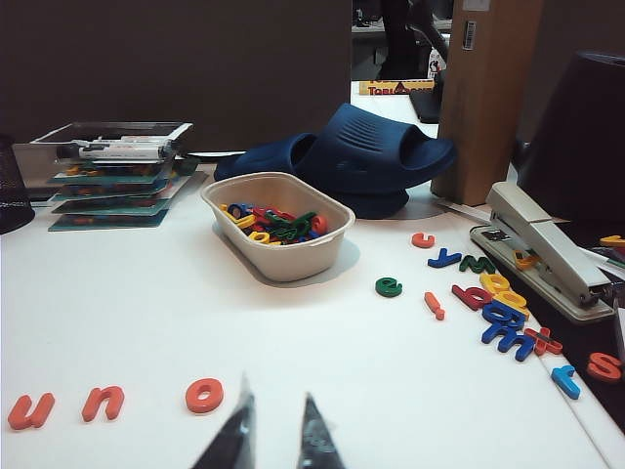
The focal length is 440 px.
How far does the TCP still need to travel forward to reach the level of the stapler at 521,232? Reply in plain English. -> The approach depth from the fingertips to the stapler at 521,232 is about 29.4 cm.
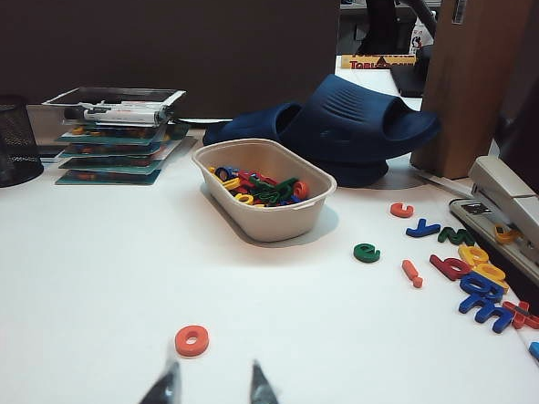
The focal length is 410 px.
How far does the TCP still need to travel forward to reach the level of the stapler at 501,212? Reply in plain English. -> The approach depth from the fingertips to the stapler at 501,212 is about 28.2 cm.
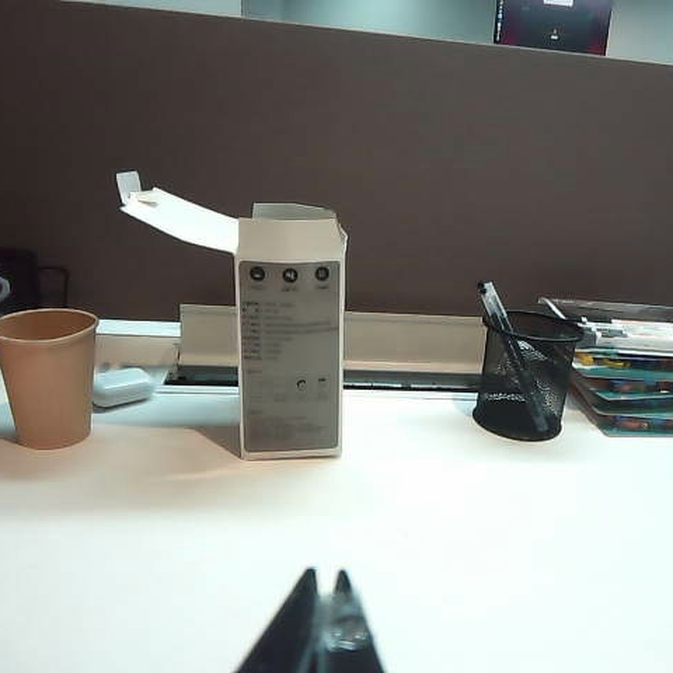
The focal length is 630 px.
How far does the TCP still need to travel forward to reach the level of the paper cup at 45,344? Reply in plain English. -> The approach depth from the fingertips to the paper cup at 45,344 is about 33.3 cm.
